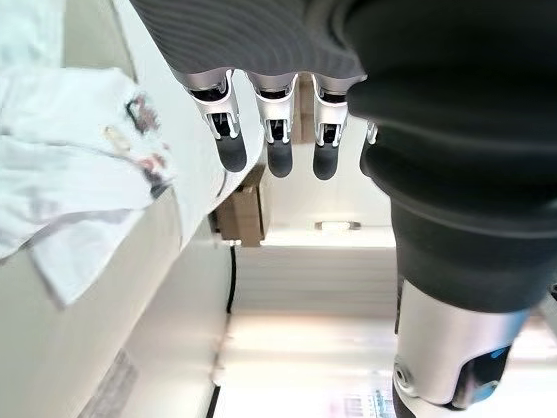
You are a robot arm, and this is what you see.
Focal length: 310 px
The distance between the lens and the surface at <352, 75> is 8.4 centimetres.
From the camera's viewpoint, the closer of the surface at <34, 6> and the surface at <122, 38> is the surface at <34, 6>.
As the crow flies, the surface at <12, 86> to the surface at <34, 6> is 9.7 centimetres.
For the surface at <133, 152> versus the surface at <220, 52>, the deeper object is the surface at <133, 152>.
Measured in 3D, the distance from the surface at <220, 52> to the surface at <352, 75> is 3.4 centimetres.
Measured point to point, the surface at <133, 152> and the surface at <122, 38> are 19.2 centimetres apart.
Along the camera's viewing axis, the surface at <12, 86> is 30.0 centimetres out.
Measured from the camera, the surface at <34, 383> is 33.0 centimetres away.
